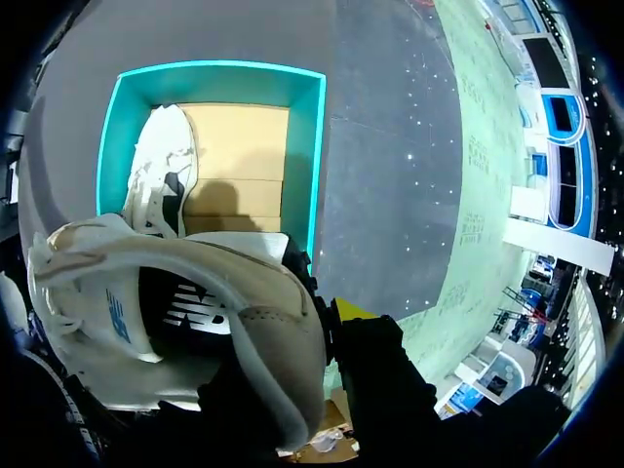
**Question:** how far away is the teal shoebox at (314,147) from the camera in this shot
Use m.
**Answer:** approx. 0.249 meters

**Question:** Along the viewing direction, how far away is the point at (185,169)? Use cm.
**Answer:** approx. 26.6 centimeters

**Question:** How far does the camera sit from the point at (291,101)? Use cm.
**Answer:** approx. 31.5 centimeters

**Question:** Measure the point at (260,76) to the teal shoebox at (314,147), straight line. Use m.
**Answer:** approx. 0.131 meters

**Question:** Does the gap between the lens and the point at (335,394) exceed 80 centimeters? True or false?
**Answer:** true

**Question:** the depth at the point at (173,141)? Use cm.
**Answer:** approx. 23.3 centimeters

